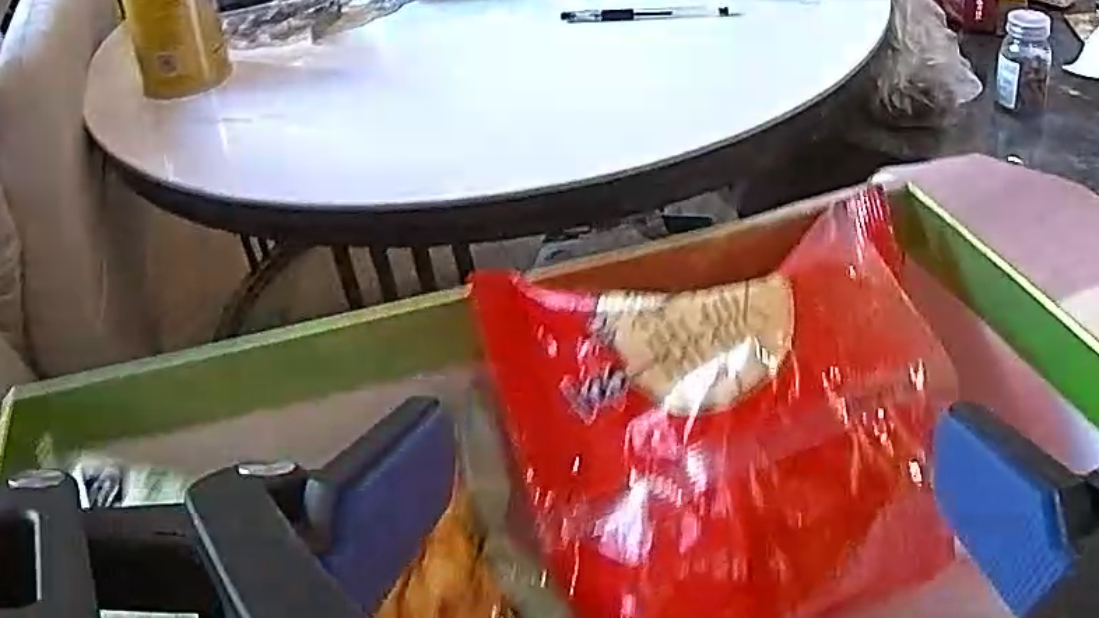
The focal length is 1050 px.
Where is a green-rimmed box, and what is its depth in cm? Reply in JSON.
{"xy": [1081, 344], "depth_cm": 24.7}
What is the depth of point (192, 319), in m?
1.02
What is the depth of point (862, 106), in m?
0.86
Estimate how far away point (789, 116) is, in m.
0.73
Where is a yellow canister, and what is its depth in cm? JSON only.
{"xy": [172, 16], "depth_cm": 77.5}
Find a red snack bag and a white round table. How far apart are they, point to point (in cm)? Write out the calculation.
Red snack bag: pixel (731, 470), depth ≈ 23.3 cm
White round table: pixel (466, 106), depth ≈ 75.2 cm
Offset across the image ≈ 20.7 cm
Depth offset = 75.2 − 23.3 = 51.9 cm
Distance = √(offset across the image² + depth offset²) = √(20.7² + 51.9²) = 55.9 cm
